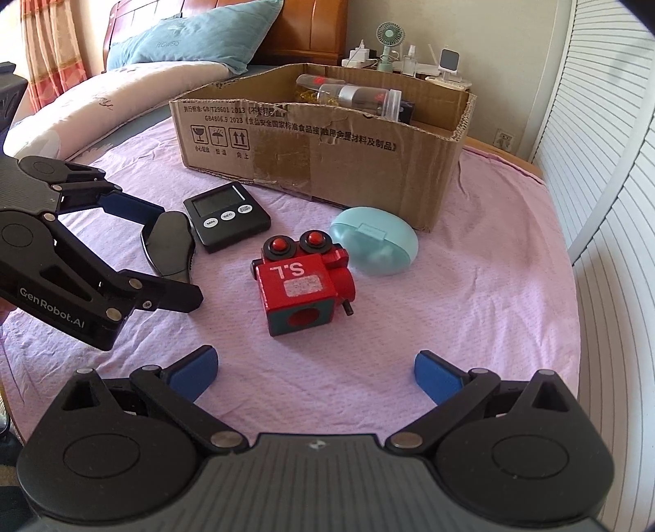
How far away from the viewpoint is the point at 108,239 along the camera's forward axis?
0.698 feet

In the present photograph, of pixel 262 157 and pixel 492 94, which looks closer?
pixel 262 157

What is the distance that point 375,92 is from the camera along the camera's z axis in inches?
11.17

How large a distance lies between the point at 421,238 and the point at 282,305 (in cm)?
12.4

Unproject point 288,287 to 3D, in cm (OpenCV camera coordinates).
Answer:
(-1.4, 0.3, 14.8)

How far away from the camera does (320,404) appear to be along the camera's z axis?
0.452 feet

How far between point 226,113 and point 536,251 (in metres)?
0.280

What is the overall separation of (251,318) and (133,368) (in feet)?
0.248

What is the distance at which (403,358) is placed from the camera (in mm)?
154

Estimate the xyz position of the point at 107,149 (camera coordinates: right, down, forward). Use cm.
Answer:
(-47.8, -30.0, 52.6)

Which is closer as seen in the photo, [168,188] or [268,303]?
[268,303]

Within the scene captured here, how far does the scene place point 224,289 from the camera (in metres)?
0.182

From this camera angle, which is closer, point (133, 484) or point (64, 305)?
point (133, 484)

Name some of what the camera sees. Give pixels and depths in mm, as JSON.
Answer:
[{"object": "pale blue case", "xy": [375, 246], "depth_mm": 184}, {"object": "red toy train", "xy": [305, 282], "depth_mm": 151}, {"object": "black timer", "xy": [227, 217], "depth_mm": 213}]

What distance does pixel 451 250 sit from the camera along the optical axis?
0.680 ft

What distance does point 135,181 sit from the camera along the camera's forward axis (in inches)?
10.74

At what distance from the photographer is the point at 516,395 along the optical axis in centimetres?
7.5

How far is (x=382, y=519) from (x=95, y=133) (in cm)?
84.6
